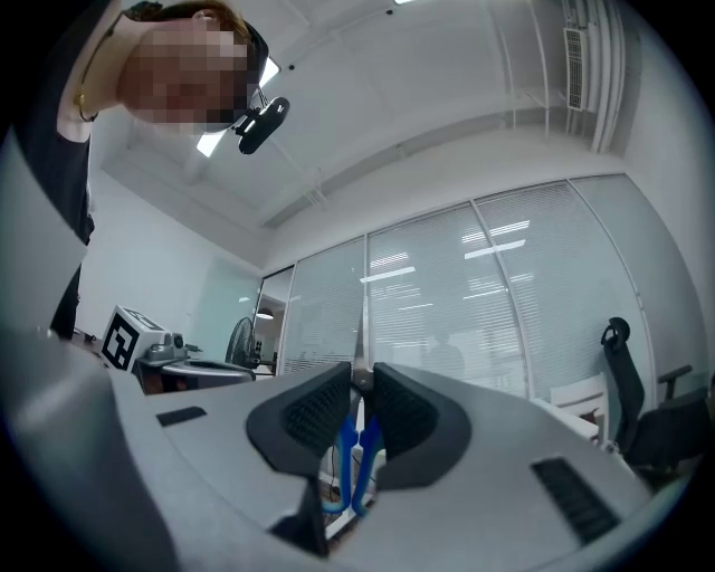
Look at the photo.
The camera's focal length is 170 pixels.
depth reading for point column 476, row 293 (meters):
1.00
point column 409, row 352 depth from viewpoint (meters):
1.09
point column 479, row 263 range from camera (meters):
1.05
